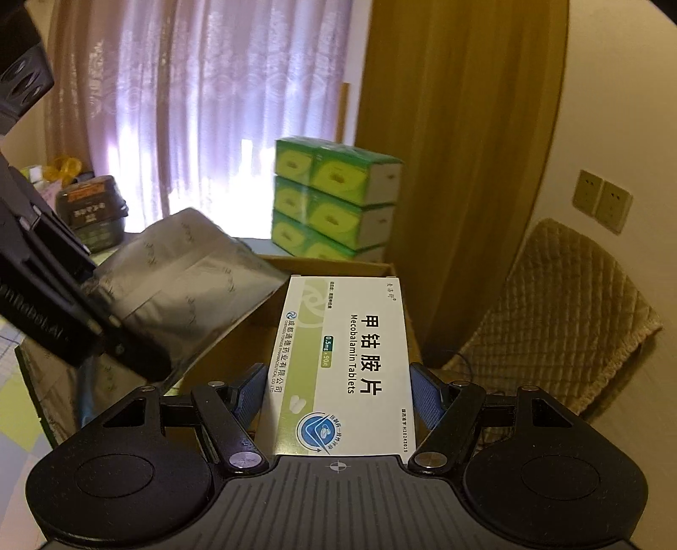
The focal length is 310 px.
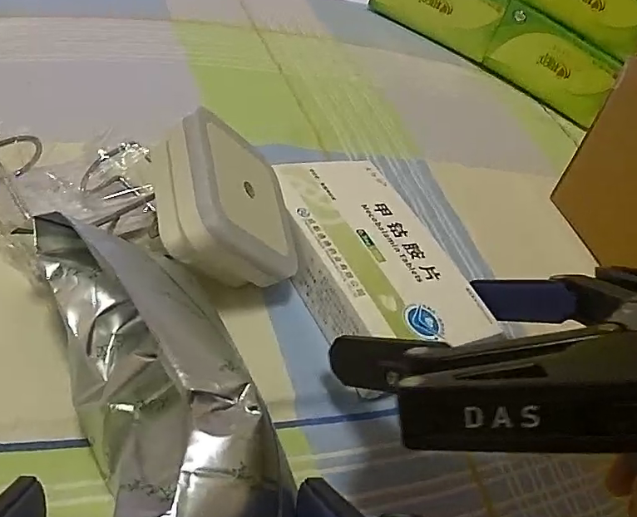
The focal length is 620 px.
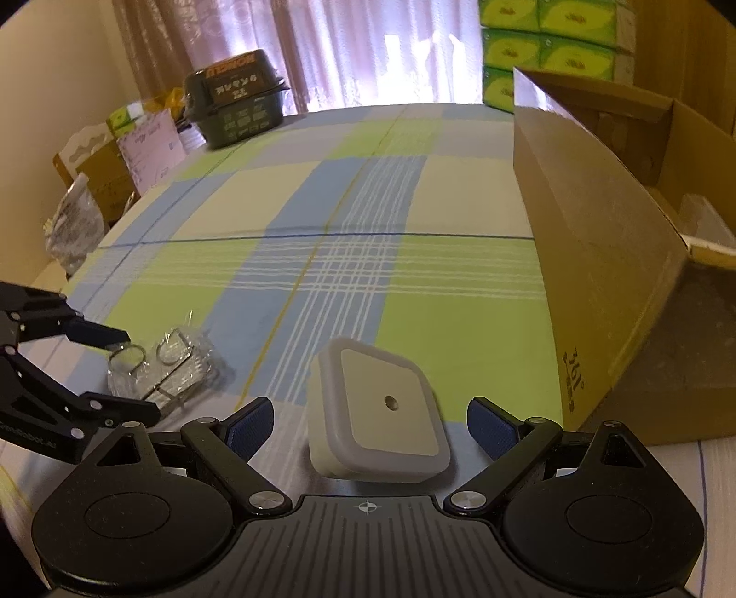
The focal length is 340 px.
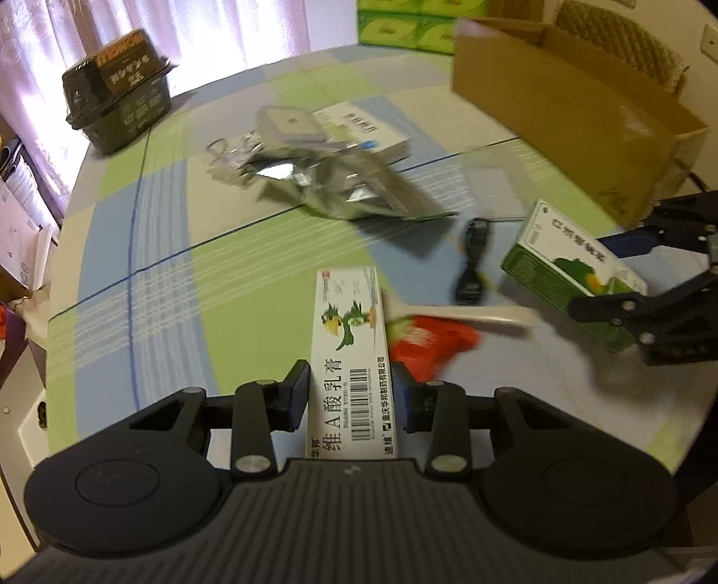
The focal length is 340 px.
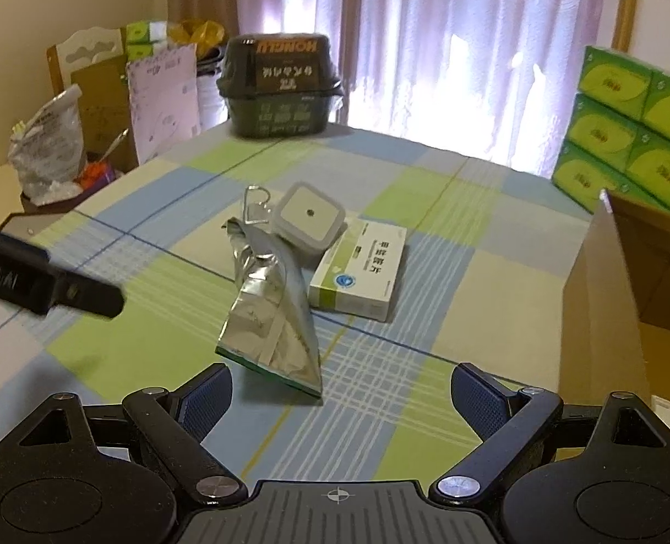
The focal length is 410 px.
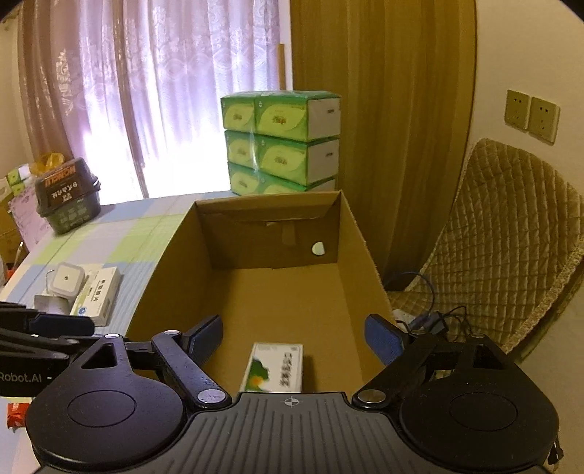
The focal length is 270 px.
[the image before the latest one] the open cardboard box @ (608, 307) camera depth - 0.228 meters
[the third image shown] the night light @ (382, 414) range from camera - 0.123 meters
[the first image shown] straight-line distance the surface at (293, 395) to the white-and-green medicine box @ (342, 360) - 0.027 meters
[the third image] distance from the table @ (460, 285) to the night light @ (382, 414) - 0.146 meters
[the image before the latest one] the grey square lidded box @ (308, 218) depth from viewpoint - 0.393 meters
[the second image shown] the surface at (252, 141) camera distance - 0.349 meters
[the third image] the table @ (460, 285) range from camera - 0.242 meters
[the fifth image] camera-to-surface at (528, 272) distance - 0.417 meters
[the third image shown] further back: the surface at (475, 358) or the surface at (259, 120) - the surface at (259, 120)
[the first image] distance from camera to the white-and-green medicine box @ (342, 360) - 0.138 meters
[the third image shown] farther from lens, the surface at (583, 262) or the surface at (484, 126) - the surface at (484, 126)
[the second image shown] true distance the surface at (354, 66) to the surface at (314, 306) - 0.278 meters
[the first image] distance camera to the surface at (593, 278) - 0.449 meters
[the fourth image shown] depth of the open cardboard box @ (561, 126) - 0.287 meters
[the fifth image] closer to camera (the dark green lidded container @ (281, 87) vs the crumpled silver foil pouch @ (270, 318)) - the crumpled silver foil pouch
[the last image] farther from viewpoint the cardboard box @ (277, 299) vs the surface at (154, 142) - the surface at (154, 142)
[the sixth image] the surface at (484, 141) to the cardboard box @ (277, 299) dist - 0.604 meters
